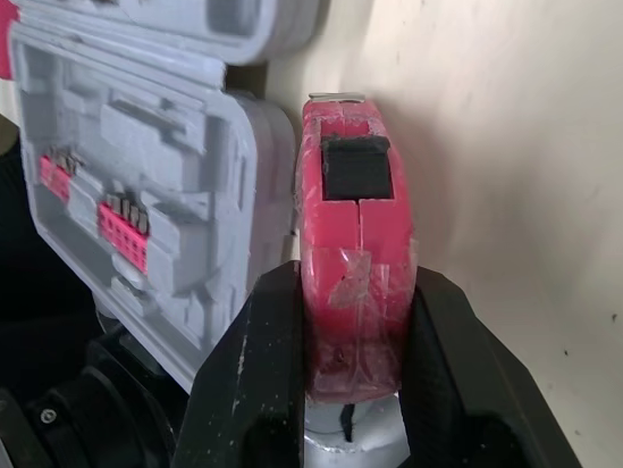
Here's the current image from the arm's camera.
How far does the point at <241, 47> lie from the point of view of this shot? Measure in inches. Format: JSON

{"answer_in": 4.5}

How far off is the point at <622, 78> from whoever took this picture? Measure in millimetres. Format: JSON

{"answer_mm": 75}

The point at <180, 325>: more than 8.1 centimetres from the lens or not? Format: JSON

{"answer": true}

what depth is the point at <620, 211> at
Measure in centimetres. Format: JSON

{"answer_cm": 8.0}

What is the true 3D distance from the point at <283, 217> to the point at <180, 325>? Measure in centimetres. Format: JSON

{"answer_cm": 8.0}

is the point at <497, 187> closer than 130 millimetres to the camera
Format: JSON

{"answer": true}

